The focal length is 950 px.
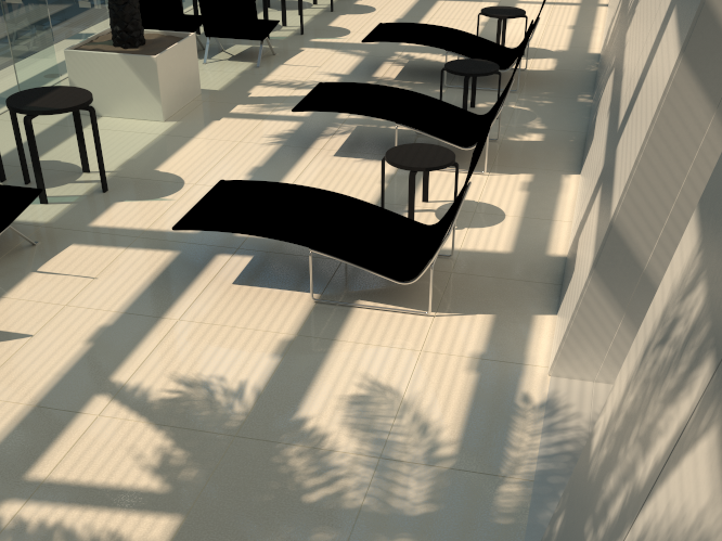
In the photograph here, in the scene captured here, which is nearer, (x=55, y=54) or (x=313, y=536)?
(x=313, y=536)

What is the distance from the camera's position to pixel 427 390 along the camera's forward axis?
555 cm

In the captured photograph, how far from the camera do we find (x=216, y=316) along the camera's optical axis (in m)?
6.36

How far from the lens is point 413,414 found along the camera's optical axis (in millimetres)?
5331

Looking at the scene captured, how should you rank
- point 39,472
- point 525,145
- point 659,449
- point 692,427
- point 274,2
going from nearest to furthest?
point 692,427
point 659,449
point 39,472
point 525,145
point 274,2

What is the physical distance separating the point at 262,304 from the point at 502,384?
5.97 feet

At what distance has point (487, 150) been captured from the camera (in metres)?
8.57

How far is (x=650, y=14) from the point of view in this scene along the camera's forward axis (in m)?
7.03

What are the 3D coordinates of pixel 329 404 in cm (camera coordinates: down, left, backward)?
(78, 19, -542)

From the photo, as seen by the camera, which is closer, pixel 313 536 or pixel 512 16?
pixel 313 536

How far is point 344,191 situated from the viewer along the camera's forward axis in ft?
27.3

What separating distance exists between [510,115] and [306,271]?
162 inches

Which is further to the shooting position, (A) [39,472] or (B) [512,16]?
(B) [512,16]

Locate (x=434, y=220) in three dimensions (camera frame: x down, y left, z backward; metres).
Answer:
(-0.39, -0.59, -7.77)

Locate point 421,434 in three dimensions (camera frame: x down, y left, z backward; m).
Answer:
(0.91, -0.33, -5.16)

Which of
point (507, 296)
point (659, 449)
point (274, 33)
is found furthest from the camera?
point (274, 33)

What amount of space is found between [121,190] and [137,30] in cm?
251

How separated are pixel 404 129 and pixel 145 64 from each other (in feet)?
8.64

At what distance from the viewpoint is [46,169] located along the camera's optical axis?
8.78 meters

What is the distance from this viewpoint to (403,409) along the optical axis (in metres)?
5.38

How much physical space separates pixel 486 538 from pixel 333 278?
286 centimetres

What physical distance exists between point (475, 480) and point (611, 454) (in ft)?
6.24

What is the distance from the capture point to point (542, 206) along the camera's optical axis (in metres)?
8.04
